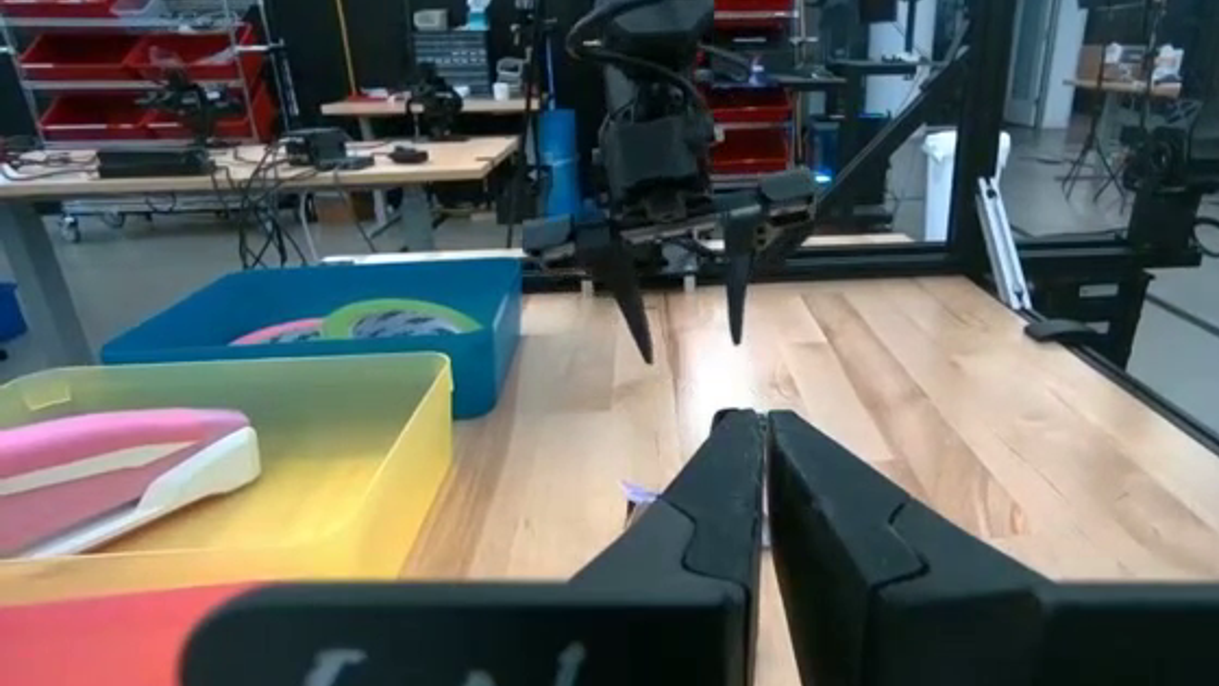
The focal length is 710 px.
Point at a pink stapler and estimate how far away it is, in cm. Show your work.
Position in the image: (103, 471)
Endpoints: (118, 413), (132, 528)
Size in pixels = √((132 - 118)² + (528 - 413)²) = 116 px
True size ≈ 6.1 cm
Distance from the camera = focal length · true size / size in pixels = 710 · 6.1 / 116 = 37.3 cm
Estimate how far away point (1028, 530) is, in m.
0.372
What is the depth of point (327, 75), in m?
3.737
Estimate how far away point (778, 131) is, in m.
3.588
